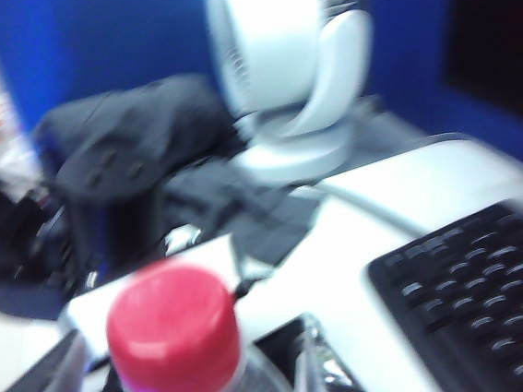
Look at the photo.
Question: If the red cap seen at x=173, y=337 is towed to the left on screen, is it being pulled toward the white fan seen at x=290, y=32?
Answer: no

Question: From the camera's spot, on which side of the white fan seen at x=290, y=32 should I tell someone to look for the red cap seen at x=173, y=337, right or left?
Answer: left

Question: Consider two claims. First: the red cap seen at x=173, y=337 is farther from the lens than the white fan seen at x=290, y=32. Second: the white fan seen at x=290, y=32 is farther from the lens than the red cap seen at x=173, y=337. Which one is correct, the first claim or the second claim?
Answer: the second claim

Question: If something moved straight from the lens to each object at the same pace, which trip, to the white fan seen at x=290, y=32 or the red cap seen at x=173, y=337, would be quicker?
Answer: the red cap

Question: In a Cartesian frame with y pointing up over the image, would subtracting the y of the red cap seen at x=173, y=337 from the y of the white fan seen at x=290, y=32 give a positive or negative number?
Answer: positive

